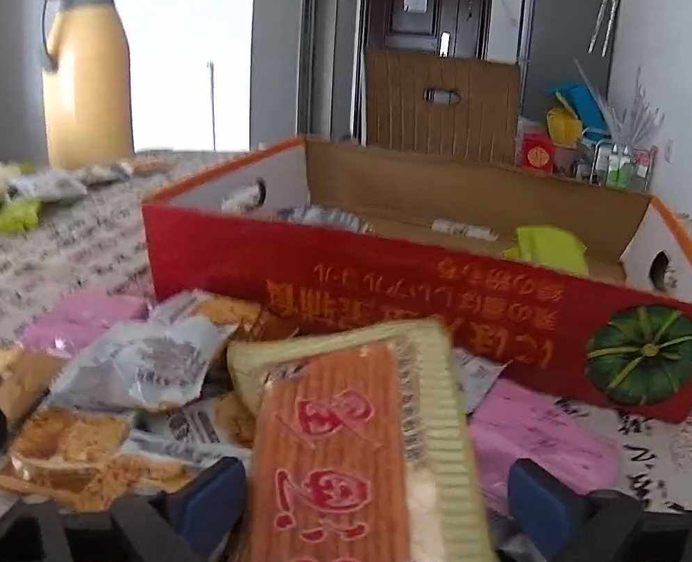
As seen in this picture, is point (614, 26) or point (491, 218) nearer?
point (491, 218)

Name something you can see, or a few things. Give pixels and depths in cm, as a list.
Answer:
- red box [378, 280]: 24.8 cm
- long orange packet [350, 461]: 15.6 cm

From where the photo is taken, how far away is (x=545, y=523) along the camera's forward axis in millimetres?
96

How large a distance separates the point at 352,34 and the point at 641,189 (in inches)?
125.30

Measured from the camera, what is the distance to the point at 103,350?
0.201m

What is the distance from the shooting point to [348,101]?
4387 millimetres

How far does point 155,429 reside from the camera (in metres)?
0.198

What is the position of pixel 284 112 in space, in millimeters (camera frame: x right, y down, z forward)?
(-407, -1099, 3234)

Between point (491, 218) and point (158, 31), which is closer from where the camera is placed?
point (491, 218)

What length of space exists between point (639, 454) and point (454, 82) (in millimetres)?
1117

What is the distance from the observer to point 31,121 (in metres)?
3.029

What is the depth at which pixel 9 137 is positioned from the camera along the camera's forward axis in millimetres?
3122

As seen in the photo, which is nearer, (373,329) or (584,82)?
(373,329)

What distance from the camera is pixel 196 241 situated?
10.99 inches

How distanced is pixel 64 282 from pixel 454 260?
0.283 meters

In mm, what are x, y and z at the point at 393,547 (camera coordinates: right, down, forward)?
(13, 73, 129)

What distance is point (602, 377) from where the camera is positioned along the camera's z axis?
22.5cm

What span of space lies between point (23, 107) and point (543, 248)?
381.2 cm
